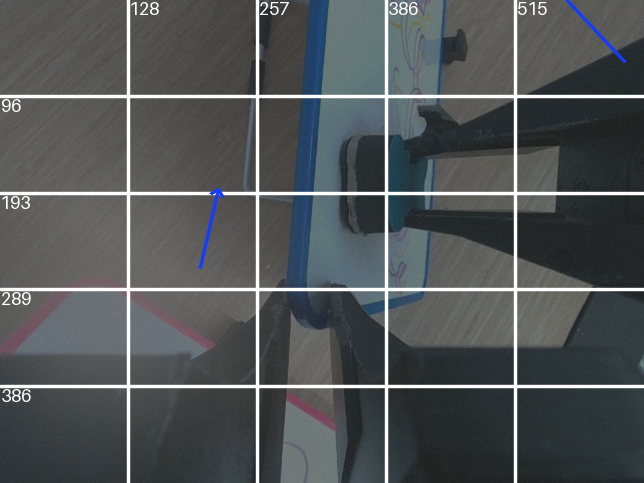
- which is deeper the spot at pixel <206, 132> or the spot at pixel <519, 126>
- The spot at pixel <206, 132>.
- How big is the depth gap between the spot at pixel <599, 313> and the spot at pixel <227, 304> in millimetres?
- 145mm.
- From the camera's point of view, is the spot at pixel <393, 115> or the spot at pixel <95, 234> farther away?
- The spot at pixel <95, 234>.
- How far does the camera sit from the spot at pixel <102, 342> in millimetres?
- 212mm.
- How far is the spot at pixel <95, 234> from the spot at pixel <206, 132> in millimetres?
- 99mm.
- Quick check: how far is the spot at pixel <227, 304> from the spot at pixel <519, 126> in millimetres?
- 213mm.
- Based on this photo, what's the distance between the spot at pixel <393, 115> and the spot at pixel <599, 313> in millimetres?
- 372mm.
